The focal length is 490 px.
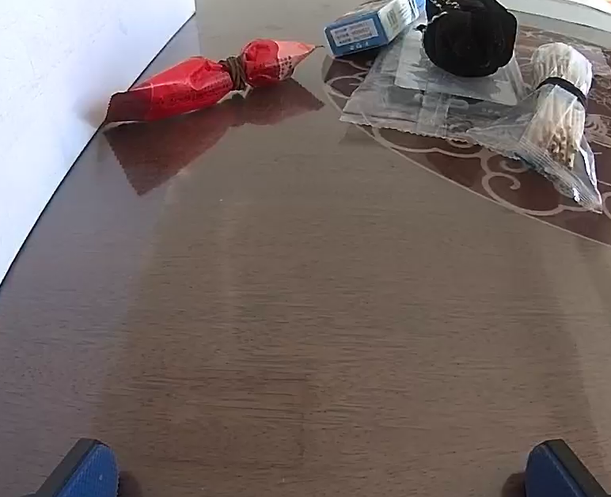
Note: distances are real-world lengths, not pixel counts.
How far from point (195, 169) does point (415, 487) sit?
0.519 ft

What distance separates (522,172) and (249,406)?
0.528 feet

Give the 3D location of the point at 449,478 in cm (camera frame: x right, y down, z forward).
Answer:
(3.6, 5.6, 10.7)

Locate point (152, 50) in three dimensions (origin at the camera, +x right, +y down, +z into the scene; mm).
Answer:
(-110, -146, 323)

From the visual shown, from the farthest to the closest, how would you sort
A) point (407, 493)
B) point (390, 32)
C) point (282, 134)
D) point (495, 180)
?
point (390, 32)
point (282, 134)
point (495, 180)
point (407, 493)

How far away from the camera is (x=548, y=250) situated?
0.552 feet

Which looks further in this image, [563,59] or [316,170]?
[563,59]

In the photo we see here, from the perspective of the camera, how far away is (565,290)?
153mm

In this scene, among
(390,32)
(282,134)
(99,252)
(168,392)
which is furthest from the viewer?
(390,32)

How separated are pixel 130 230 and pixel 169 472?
101 mm

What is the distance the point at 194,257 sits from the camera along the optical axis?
169 mm

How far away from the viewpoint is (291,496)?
0.106 m

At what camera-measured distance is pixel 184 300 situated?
0.154 metres

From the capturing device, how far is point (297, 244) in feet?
0.563

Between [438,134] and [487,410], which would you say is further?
[438,134]

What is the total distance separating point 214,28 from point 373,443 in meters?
0.368

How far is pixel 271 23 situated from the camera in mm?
381

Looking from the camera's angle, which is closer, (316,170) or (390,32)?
(316,170)

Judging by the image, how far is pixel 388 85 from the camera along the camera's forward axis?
0.250m

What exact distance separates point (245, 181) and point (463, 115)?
11.5cm

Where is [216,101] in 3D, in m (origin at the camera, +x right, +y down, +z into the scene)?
(-0.048, -0.081, 0.256)

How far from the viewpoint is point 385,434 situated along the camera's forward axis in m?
0.118

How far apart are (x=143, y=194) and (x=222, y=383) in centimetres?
10.2
